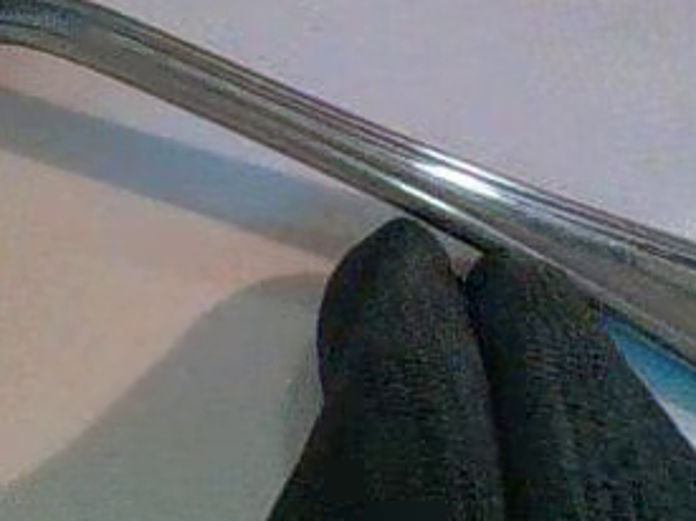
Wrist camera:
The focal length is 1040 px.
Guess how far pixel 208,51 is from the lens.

roughly 11.5 centimeters

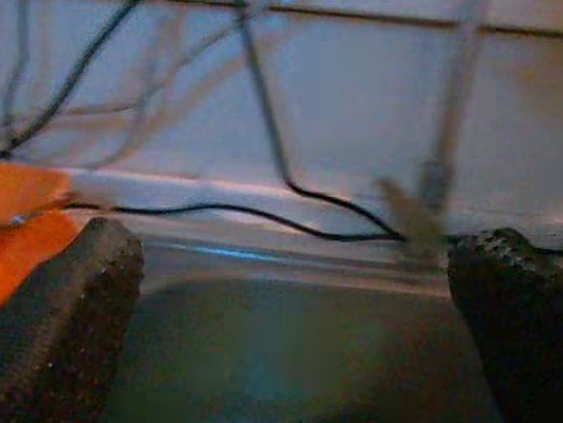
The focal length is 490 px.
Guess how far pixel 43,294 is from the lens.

roughly 6.6 centimeters

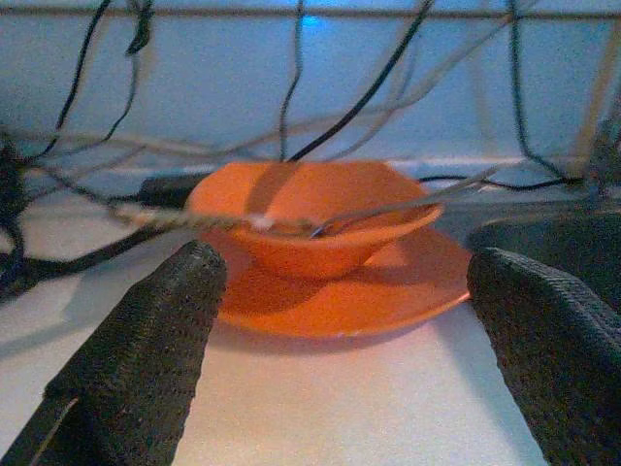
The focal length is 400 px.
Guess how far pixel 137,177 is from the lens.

roughly 45.8 centimeters

